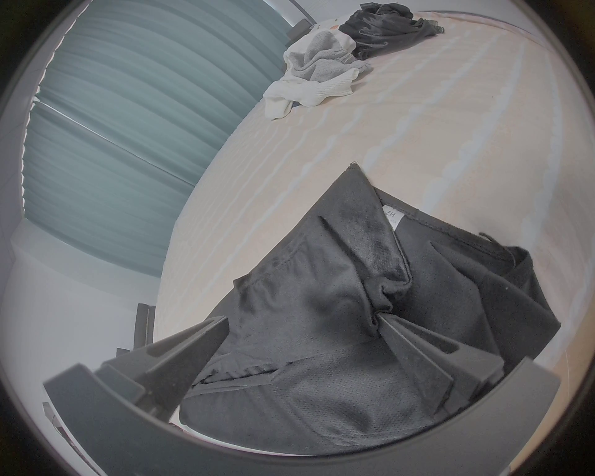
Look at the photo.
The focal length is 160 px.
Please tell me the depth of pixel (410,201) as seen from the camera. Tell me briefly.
Depth: 11.6cm.

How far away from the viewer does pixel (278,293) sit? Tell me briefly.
Approximately 17.0cm.

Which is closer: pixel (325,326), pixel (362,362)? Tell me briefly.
Pretty sure it's pixel (362,362).

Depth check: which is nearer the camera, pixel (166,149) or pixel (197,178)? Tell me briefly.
It's pixel (166,149).

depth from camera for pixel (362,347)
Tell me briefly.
Its depth is about 9.2cm.

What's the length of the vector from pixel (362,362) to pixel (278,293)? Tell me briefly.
They're about 10.7cm apart.

